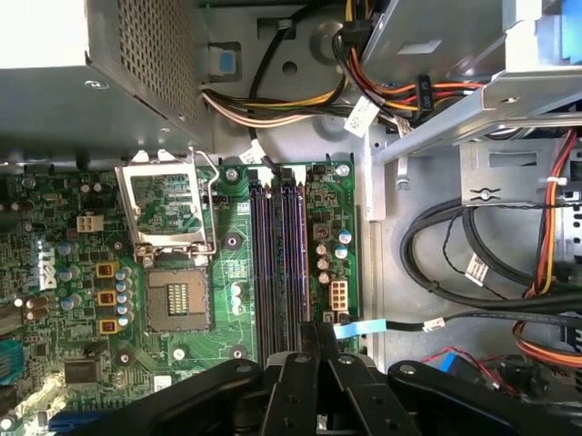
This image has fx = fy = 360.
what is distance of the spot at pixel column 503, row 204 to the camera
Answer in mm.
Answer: 192 millimeters
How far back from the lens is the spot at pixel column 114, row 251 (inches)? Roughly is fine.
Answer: 9 inches
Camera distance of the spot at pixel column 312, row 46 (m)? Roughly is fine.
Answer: 0.24 meters
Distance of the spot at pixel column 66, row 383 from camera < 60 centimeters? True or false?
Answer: true
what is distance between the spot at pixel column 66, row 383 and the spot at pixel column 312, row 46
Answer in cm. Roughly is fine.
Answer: 28 centimeters
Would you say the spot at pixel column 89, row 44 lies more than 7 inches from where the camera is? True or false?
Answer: false
